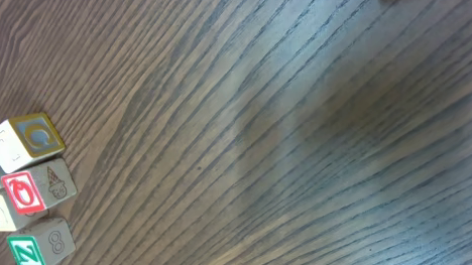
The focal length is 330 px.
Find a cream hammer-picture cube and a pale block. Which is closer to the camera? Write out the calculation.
Cream hammer-picture cube: at (23, 140), depth: about 21.3 cm
Pale block: at (41, 244), depth: about 24.9 cm
Depths: 21.3 < 24.9
Closer to the camera: cream hammer-picture cube
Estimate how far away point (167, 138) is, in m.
0.21
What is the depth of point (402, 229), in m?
0.19
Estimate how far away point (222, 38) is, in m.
0.18
